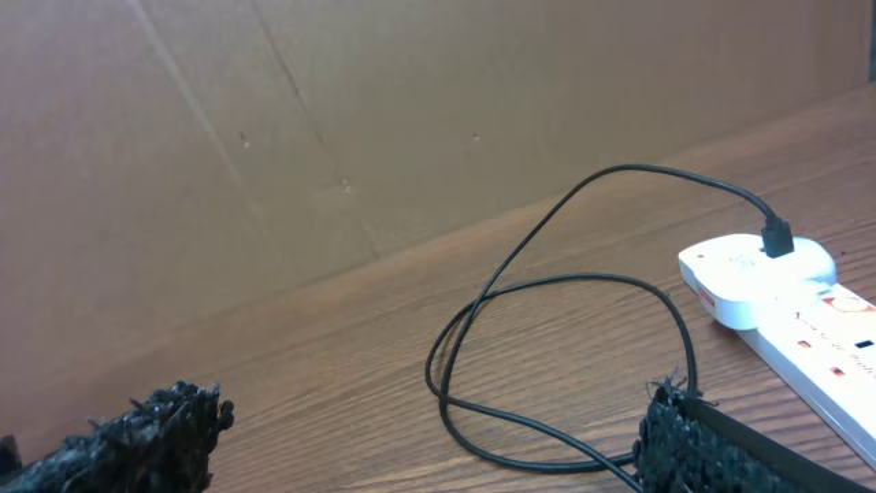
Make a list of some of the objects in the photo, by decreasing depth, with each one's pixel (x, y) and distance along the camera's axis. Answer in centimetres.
white plug adapter: [732, 277]; 27.7 cm
black cable: [778, 230]; 26.3 cm
white power strip: [813, 332]; 25.3 cm

